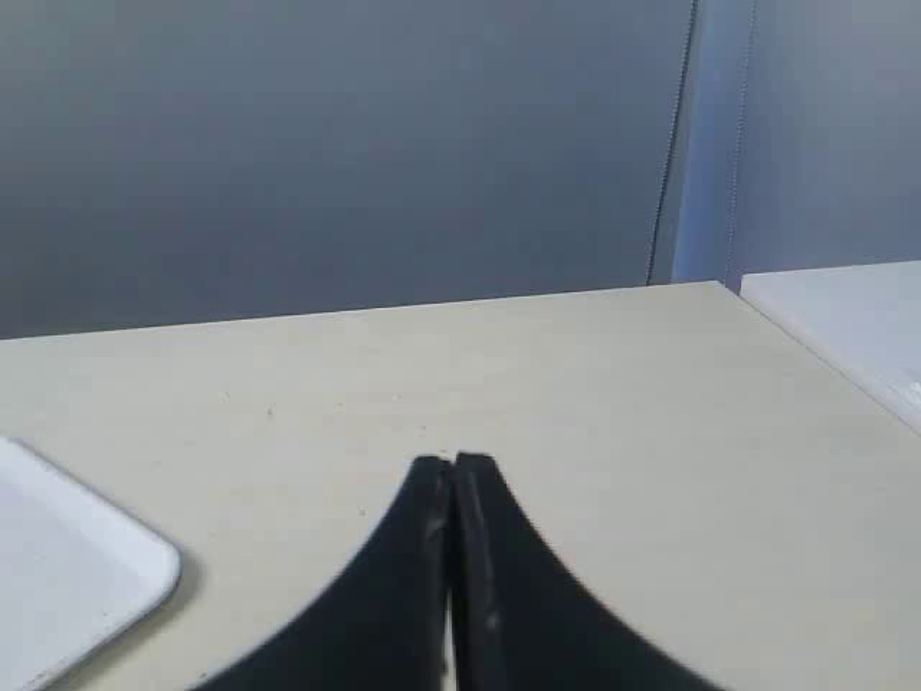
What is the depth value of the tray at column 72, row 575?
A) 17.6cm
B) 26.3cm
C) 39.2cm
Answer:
C
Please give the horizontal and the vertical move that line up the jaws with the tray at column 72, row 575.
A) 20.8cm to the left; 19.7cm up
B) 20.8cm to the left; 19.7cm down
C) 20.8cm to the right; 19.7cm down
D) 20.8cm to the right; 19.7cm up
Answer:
B
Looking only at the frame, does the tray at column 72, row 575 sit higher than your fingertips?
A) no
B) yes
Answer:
A
